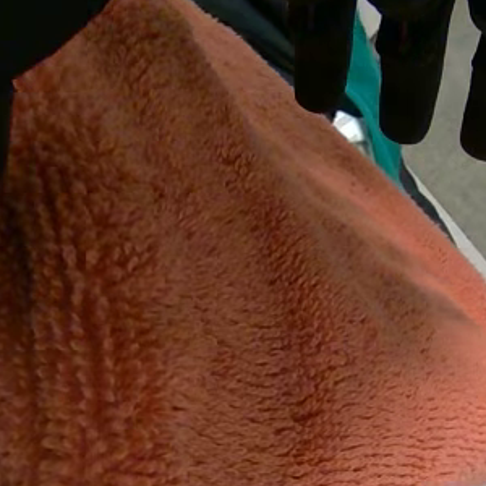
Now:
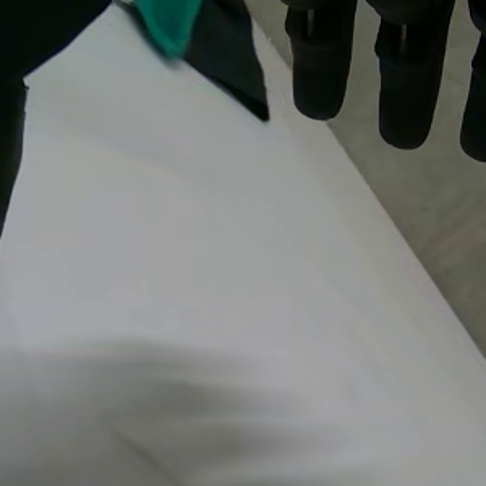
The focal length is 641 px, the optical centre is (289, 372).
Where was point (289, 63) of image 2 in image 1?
[419, 177]
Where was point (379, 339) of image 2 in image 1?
out of view
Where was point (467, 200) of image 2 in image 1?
out of view
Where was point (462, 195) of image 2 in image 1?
out of view
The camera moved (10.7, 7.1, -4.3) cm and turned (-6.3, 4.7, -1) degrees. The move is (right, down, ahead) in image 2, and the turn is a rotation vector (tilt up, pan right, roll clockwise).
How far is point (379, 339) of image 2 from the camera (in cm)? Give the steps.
In image 1: out of view, so can't triangulate
Depth ~ 44.2 cm
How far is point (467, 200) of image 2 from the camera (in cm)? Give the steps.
In image 1: out of view, so can't triangulate
Depth ~ 68.8 cm
